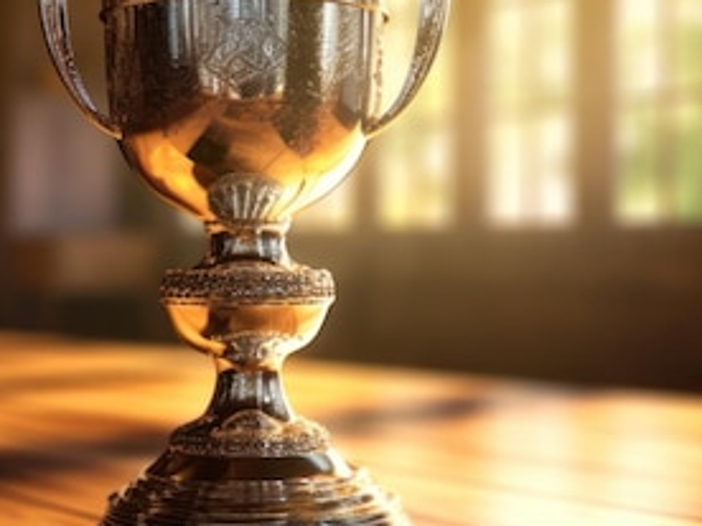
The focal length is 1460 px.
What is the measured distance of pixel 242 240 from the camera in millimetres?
1085

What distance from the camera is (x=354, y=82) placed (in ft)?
3.48

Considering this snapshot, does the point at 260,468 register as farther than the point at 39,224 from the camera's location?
No

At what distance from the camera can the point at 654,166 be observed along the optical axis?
180 inches

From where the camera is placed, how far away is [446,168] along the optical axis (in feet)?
17.6

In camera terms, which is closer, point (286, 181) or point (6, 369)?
point (286, 181)

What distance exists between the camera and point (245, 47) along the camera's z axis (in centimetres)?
101

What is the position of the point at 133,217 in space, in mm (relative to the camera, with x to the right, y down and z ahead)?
(-1096, -231, 7293)

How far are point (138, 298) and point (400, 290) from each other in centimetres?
197

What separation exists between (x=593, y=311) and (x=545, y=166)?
524 millimetres

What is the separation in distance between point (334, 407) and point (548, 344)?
9.22 feet

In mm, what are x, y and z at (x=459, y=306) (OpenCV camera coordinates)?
(387, 155, 5269)

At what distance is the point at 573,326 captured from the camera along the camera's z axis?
191 inches

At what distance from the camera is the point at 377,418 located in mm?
2073

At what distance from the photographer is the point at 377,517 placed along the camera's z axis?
3.44 ft

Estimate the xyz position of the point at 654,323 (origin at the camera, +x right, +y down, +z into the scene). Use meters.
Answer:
(0.94, 0.19, 4.57)

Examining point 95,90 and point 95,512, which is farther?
point 95,90

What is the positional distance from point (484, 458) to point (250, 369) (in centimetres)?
62

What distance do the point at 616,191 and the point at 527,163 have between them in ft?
1.35

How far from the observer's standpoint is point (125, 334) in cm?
708

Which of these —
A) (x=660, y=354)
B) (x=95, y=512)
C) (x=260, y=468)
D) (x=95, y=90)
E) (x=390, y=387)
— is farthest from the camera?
(x=95, y=90)

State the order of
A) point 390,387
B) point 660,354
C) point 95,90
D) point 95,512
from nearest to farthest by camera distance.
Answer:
point 95,512, point 390,387, point 660,354, point 95,90

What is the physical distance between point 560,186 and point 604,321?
48 centimetres
